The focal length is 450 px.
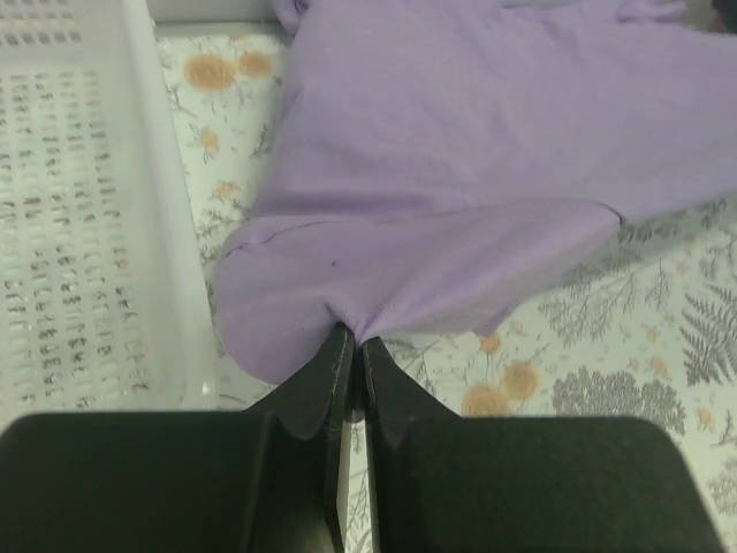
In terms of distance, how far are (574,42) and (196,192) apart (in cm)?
40.1

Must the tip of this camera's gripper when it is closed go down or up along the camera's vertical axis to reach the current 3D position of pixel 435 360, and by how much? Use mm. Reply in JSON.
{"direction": "down", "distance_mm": 43}

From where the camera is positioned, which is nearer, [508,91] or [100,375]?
[100,375]

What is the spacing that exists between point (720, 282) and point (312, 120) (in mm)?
430

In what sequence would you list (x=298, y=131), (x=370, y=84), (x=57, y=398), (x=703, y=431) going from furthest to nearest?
(x=703, y=431) > (x=370, y=84) > (x=298, y=131) > (x=57, y=398)

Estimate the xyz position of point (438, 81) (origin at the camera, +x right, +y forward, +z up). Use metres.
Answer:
(0.066, 0.378, 0.168)

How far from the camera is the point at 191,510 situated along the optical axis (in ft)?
0.096

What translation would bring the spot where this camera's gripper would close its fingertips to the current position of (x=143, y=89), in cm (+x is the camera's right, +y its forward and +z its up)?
(-11.7, 9.6, 12.3)

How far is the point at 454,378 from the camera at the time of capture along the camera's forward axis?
1.131 feet

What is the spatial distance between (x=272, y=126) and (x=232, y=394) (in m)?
0.220

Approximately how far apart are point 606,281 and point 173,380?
1.226 ft

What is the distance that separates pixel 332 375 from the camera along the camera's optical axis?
9.9 cm

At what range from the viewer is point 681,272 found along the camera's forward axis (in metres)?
0.439

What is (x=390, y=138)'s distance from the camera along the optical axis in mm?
337

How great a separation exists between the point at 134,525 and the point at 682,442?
467mm

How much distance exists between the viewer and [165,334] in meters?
0.304

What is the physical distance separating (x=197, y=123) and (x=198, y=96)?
2.8cm

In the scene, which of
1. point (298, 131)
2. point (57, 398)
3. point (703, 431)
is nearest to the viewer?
point (57, 398)

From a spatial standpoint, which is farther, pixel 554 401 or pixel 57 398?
pixel 554 401

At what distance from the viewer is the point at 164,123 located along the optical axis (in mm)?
241

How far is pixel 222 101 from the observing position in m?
0.375

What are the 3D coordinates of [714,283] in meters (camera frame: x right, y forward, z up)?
(0.354, 0.445, -0.003)

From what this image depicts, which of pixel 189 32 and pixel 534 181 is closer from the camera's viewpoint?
pixel 534 181

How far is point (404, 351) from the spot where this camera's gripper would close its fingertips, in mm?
199

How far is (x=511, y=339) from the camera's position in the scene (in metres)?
0.368

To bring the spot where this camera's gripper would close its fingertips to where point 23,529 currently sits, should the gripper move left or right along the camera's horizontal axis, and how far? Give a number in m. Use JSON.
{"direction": "left", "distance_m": 0.020}

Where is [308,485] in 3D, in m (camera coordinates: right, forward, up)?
(-0.006, 0.051, -0.023)
